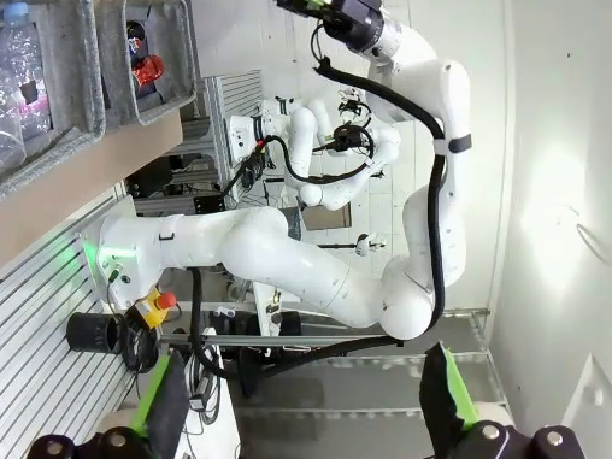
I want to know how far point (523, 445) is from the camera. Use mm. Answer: 94 millimetres.
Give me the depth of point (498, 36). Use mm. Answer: 3122 millimetres.
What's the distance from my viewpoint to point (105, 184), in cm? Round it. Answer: 68 centimetres.
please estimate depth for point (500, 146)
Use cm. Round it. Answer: 345 centimetres.
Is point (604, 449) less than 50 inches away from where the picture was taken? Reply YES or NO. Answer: NO.
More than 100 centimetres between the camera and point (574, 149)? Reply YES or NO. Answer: YES.
